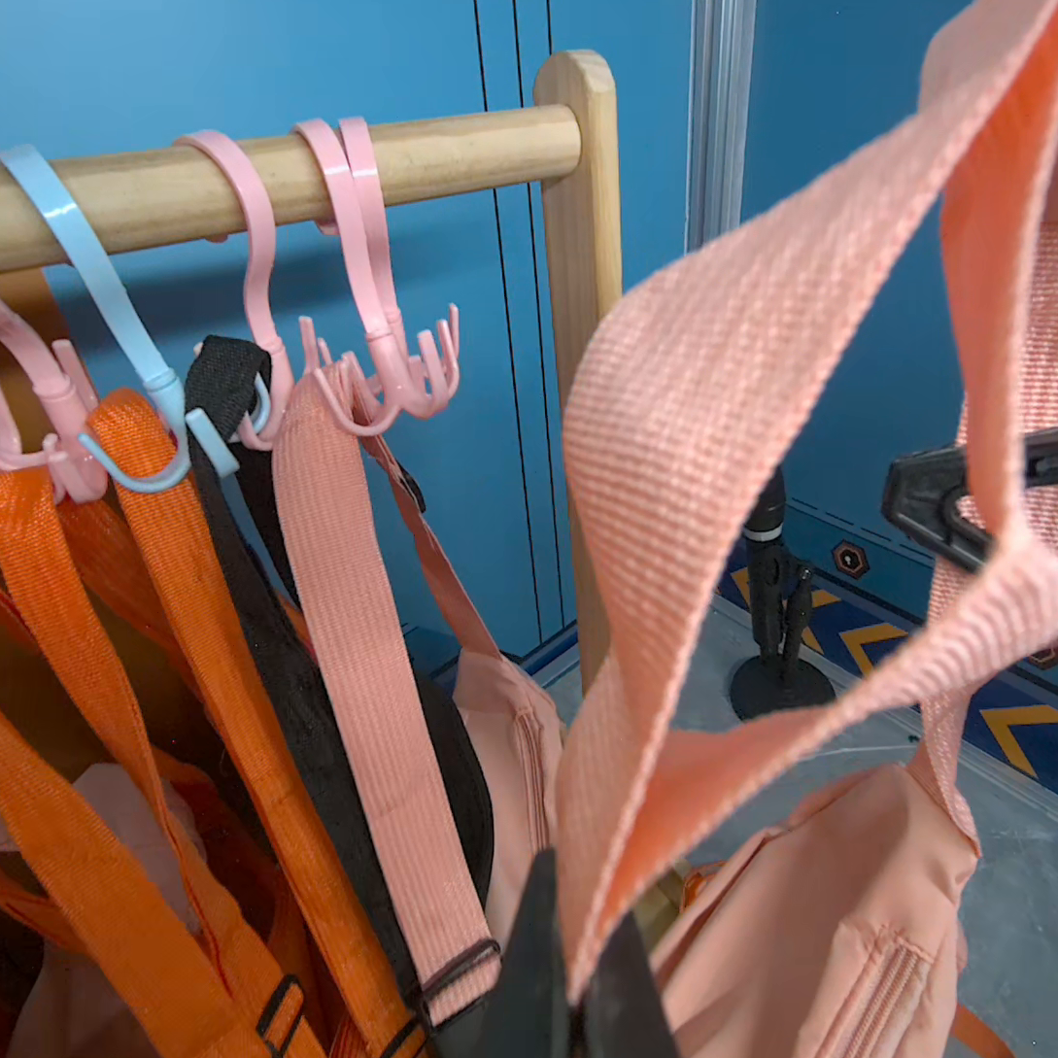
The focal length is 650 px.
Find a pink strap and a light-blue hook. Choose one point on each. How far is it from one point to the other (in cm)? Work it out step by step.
Pink strap: pixel (322, 494), depth ≈ 26.4 cm
Light-blue hook: pixel (24, 162), depth ≈ 19.4 cm
Difference in the image plane ≈ 10.9 cm
Depth difference = 26.4 − 19.4 = 7.0 cm
Distance = √(difference in the image plane² + depth difference²) = √(10.9² + 7.0²) = 13.0 cm
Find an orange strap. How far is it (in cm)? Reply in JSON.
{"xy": [166, 514], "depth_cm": 26.4}
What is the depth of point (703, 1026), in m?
0.063
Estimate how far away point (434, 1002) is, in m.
0.322
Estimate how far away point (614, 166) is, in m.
0.306
